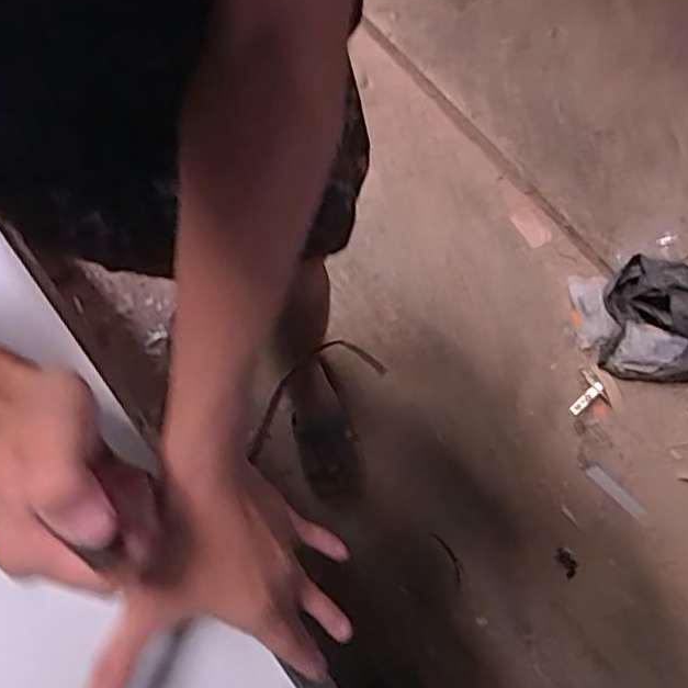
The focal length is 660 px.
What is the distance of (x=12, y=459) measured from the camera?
11.27 inches

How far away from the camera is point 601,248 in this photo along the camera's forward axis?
1.288 meters

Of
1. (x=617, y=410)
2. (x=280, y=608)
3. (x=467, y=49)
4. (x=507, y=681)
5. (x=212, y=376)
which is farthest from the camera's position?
(x=467, y=49)

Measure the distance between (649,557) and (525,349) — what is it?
45.6cm

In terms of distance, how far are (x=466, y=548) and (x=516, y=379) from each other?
345 millimetres

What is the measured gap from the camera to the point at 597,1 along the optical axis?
153.5 centimetres

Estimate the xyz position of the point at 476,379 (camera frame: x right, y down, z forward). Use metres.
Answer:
(0.274, 0.070, 1.317)

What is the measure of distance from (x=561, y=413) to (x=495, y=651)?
0.455 metres

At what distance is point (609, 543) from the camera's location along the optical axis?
1.208 m

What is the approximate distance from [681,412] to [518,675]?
1.909 ft

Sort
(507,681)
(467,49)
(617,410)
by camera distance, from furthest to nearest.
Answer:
(467,49) > (617,410) > (507,681)

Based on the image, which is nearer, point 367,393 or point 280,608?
point 280,608

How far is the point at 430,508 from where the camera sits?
1.244m

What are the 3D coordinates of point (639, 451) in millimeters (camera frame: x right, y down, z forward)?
(584, 211, 1250)

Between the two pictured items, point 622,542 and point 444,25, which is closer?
point 622,542

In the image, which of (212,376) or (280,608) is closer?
(212,376)

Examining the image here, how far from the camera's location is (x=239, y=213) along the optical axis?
0.320 m

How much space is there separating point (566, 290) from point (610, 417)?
0.272 meters

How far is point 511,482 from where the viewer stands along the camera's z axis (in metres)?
1.255

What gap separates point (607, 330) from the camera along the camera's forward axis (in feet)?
4.179

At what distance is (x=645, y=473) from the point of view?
1.238 m

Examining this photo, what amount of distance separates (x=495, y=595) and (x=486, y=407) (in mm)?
347

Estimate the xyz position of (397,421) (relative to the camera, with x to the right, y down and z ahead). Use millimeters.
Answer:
(110, 150, 1285)
